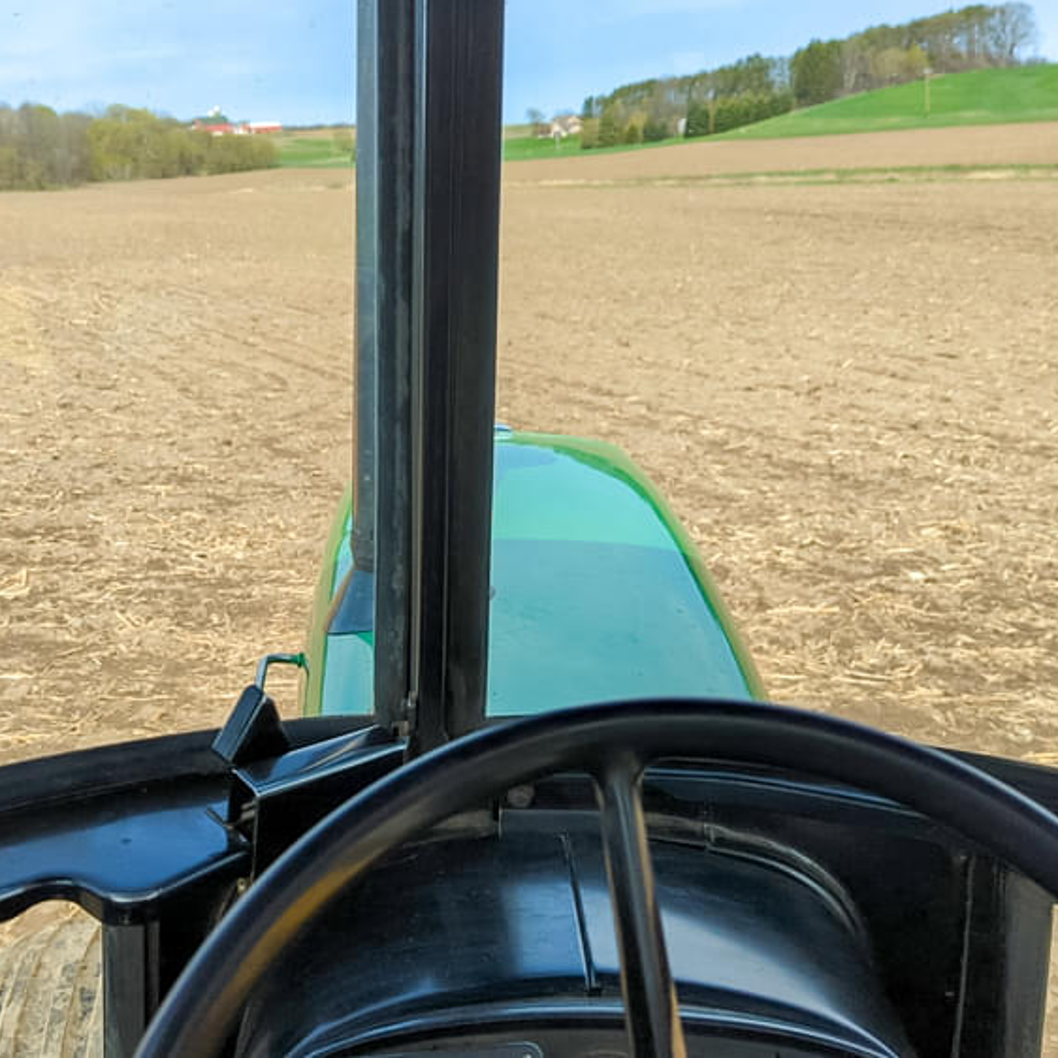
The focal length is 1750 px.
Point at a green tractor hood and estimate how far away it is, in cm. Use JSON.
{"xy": [560, 592], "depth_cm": 260.4}
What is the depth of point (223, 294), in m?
2.188
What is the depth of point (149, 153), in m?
1.763
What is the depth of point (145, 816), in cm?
193.9
